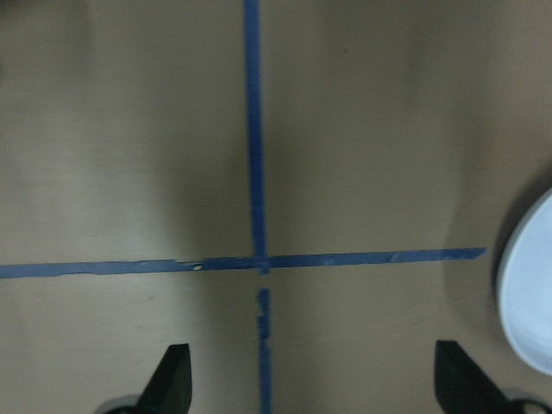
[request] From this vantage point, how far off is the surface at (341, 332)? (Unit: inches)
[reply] Maybe 13.2in.
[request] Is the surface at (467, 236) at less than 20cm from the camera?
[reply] no
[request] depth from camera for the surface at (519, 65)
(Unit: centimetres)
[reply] About 28.7cm.
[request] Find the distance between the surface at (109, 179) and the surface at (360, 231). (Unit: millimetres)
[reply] roughly 186mm
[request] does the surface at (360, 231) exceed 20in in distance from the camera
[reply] no
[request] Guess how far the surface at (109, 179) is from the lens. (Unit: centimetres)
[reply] That's 27.2cm.
